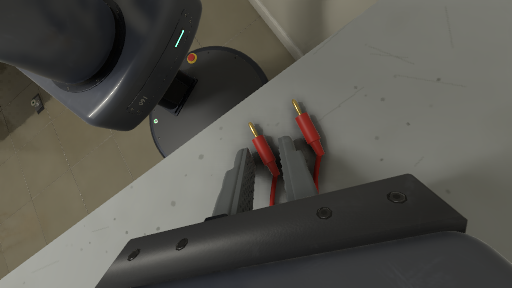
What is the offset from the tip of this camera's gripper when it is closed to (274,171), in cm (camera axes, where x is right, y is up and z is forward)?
(0.6, -1.5, -0.5)

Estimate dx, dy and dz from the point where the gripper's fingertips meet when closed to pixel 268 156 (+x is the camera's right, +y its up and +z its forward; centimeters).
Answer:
(0.2, -0.3, -0.5)

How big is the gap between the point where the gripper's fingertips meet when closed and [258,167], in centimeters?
1.6

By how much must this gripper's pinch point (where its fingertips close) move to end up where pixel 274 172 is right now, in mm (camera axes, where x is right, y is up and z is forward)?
(6, -16, -5)

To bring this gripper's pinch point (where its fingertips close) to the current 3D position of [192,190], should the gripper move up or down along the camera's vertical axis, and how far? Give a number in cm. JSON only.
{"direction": "down", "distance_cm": 3.7}

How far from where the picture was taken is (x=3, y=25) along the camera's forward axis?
198mm

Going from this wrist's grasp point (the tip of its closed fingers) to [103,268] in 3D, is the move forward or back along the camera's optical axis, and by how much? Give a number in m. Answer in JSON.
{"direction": "forward", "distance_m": 0.033}

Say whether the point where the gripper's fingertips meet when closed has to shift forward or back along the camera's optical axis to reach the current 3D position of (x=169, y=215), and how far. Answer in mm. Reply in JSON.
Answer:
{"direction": "forward", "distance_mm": 22}

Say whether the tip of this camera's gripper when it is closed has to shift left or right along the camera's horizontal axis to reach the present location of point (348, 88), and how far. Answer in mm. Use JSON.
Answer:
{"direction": "right", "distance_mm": 67}

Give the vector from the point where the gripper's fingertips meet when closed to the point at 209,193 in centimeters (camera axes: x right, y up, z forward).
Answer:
(-5.2, -3.8, 1.5)

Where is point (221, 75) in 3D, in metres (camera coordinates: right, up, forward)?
(-0.147, 0.291, 0.785)

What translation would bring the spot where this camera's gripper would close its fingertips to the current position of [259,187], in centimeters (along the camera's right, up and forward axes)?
(-0.6, -3.1, 0.5)

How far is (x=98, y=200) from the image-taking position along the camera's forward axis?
1183 mm

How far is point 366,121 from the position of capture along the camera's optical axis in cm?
14.7

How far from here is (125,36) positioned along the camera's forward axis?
27.7 centimetres

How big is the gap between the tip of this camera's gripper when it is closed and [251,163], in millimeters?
16

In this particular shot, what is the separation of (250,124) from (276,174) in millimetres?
48

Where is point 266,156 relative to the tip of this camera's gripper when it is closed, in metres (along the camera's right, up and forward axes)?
(0.000, -0.003, -0.005)
